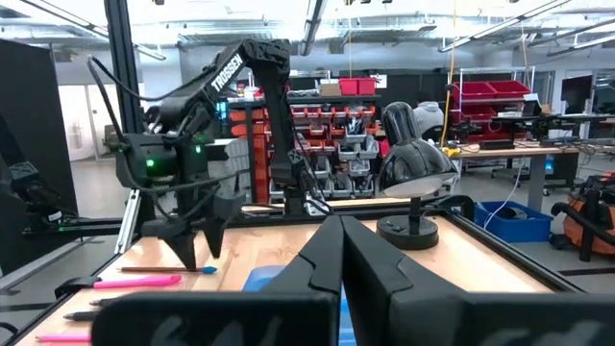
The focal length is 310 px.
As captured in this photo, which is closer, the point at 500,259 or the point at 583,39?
the point at 500,259

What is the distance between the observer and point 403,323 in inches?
2.08

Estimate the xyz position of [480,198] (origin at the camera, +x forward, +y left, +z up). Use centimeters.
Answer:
(314.2, -173.0, -25.0)

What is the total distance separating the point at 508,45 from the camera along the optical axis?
4571 millimetres

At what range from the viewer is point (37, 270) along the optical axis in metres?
2.21

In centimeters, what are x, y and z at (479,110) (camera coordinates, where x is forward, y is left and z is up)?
(362.6, -197.5, 74.2)

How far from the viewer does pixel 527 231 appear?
7.851 feet

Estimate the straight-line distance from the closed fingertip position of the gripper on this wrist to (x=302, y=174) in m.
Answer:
0.64

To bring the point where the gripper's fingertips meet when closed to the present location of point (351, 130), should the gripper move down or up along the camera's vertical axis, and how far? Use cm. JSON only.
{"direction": "up", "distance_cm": 32.2}

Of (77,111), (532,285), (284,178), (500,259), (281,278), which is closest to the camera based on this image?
(281,278)

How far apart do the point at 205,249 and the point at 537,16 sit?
556.0 cm

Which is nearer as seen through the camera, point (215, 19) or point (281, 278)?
point (281, 278)

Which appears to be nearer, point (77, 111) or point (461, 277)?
point (461, 277)

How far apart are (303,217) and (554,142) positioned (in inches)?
118.62

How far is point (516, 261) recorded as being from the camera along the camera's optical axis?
0.52 m

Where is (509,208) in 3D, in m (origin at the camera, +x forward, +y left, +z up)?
(2.577, -1.660, -0.285)

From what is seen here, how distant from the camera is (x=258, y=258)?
0.59 metres

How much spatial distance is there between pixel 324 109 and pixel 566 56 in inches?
176.95

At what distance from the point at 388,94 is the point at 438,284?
12.857 ft

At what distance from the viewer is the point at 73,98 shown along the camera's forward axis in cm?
412.5

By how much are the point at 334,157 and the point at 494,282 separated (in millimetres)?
1806

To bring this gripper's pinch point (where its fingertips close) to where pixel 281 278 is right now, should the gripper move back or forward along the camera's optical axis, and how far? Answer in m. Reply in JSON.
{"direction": "back", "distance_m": 0.046}

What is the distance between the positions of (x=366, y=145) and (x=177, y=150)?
183.1 cm

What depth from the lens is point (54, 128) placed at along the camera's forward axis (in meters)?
2.43

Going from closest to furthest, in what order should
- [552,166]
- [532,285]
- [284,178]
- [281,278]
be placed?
[281,278] < [532,285] < [284,178] < [552,166]

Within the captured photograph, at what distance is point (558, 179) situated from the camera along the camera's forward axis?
3.42 meters

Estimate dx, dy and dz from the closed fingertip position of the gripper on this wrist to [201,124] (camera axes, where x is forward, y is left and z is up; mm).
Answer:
(374, 178, 95)
